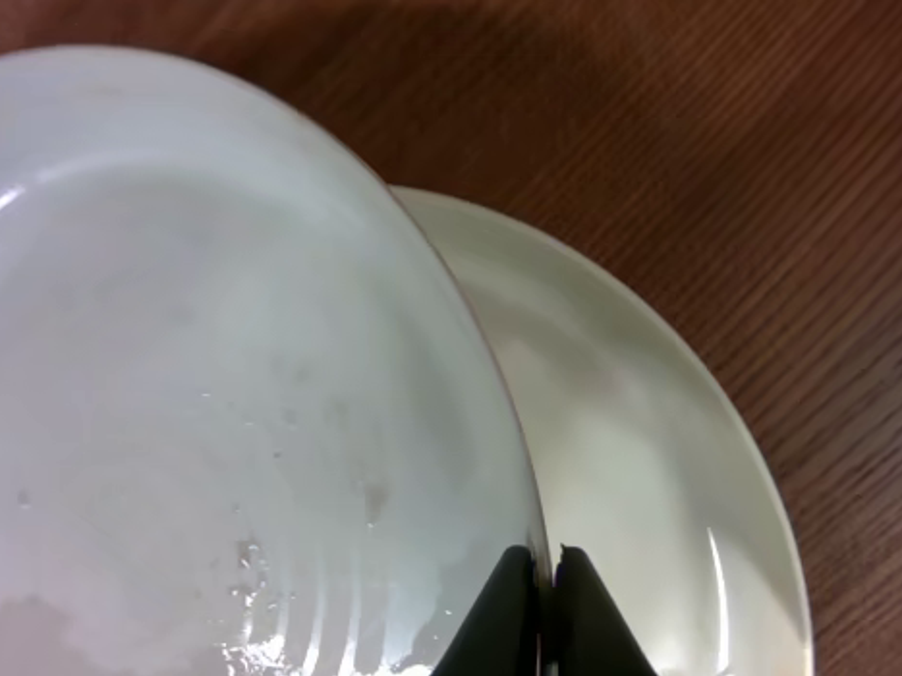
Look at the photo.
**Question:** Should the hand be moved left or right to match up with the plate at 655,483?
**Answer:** right

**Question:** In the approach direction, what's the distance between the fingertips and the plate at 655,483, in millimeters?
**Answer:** 45

